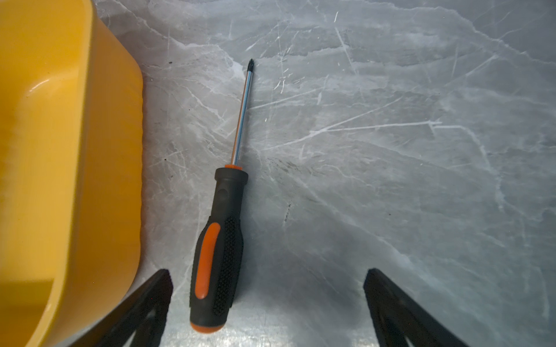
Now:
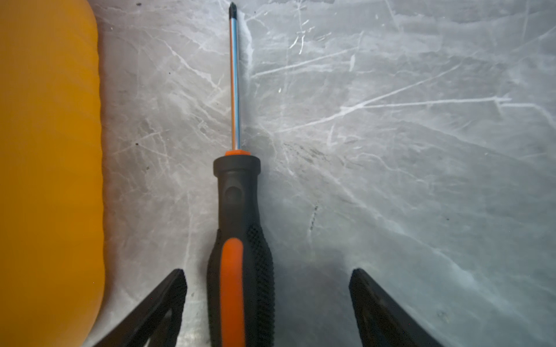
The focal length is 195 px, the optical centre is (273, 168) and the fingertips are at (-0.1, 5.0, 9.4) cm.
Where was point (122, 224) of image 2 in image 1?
[153, 216]
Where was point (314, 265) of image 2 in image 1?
[286, 247]
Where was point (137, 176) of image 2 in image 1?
[165, 182]
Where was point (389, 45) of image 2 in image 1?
[348, 84]
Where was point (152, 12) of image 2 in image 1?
[179, 67]
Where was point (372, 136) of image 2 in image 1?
[332, 152]
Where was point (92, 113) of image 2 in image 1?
[137, 139]
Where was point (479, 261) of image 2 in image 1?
[414, 247]
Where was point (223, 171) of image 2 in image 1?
[219, 178]
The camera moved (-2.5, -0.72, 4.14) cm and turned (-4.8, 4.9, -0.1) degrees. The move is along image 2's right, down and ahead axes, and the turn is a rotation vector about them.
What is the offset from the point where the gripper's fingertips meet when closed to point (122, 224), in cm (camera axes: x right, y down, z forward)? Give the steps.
Same point in image 1: (153, 216)
Lens distortion: small
Without the rotation = (153, 216) rotated by (4.8, -4.9, 0.1) degrees = (131, 201)
Parallax in y = 201 − 224 = -23 px
Pixels from centre = 201 − 168 = 33 px
Depth = (focal length × move down − pixels from centre × move ahead) ÷ parallax = (195 × (-0.72) − 33 × 4.14) ÷ (-23) = (-140.4 − 136.62) ÷ (-23) = -277.02 ÷ (-23) = 12.0 cm
Right of the camera ≈ -9.2 cm
Down from the camera ≈ 3.3 cm
Offset = (right, down, depth) − fingertips = (-9.2, 3.3, 12.0) − (-0.1, 5.0, 9.4) = (-9.1, -1.7, 2.6) cm
Between the fingers? no
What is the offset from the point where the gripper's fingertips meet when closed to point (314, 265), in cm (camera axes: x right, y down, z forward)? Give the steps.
Same point in image 1: (286, 247)
Lens distortion: small
Without the rotation = (286, 247) rotated by (4.8, -4.9, 0.1) degrees = (269, 228)
Parallax in x = 269 − 314 = -45 px
Pixels from centre = 269 − 273 = -4 px
Depth = (focal length × move right − pixels from centre × move ahead) ÷ parallax = (195 × (-2.5) − (-4) × 4.14) ÷ (-45) = (-487.5 − (-16.56)) ÷ (-45) = -470.94 ÷ (-45) = 10.5 cm
Right of the camera ≈ 2.2 cm
Down from the camera ≈ 4.9 cm
Offset = (right, down, depth) − fingertips = (2.2, 4.9, 10.5) − (-0.1, 5.0, 9.4) = (2.3, -0.1, 1.1) cm
Between the fingers? maybe
